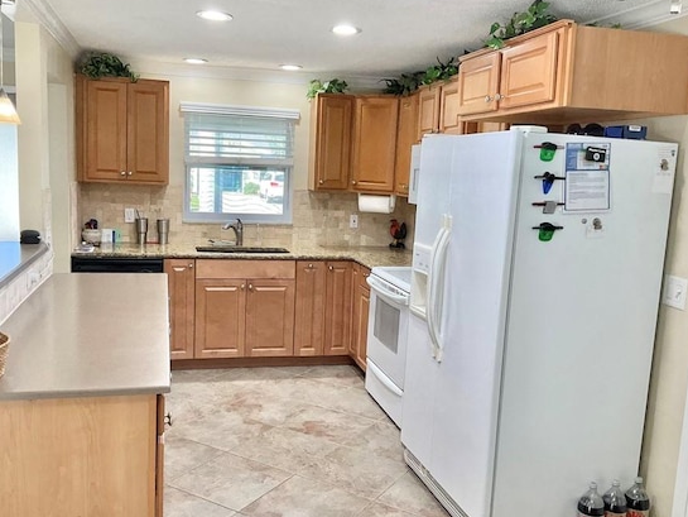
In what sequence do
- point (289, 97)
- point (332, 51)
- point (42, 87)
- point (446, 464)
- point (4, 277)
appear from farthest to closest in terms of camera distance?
point (289, 97), point (332, 51), point (42, 87), point (446, 464), point (4, 277)

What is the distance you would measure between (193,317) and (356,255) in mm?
1323

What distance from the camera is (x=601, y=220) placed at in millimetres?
2526

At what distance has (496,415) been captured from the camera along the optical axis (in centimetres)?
253

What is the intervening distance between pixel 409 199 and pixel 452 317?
1.74m

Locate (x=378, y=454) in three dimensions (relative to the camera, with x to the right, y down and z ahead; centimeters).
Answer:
(19, 109, 349)

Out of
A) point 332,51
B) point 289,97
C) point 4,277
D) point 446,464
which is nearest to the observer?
point 4,277

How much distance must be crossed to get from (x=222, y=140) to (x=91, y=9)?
1.91 m

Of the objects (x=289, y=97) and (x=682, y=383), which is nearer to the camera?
(x=682, y=383)

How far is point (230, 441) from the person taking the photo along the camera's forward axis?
3546 millimetres

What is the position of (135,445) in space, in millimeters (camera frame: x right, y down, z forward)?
(-607, 544, 1808)

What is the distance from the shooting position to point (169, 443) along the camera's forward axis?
3474 millimetres

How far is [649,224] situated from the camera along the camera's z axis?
2.59m

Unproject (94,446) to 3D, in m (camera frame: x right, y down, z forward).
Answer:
(-0.72, 0.54, 1.78)

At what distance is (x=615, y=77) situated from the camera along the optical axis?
259cm

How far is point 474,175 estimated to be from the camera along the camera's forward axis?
2642 millimetres

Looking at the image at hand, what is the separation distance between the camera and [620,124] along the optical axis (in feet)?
9.40

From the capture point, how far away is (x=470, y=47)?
12.8 ft

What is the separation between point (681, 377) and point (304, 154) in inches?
139

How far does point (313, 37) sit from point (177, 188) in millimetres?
1935

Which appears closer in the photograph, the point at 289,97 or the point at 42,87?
the point at 42,87

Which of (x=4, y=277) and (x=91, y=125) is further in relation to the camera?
(x=91, y=125)

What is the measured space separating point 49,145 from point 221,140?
136 centimetres
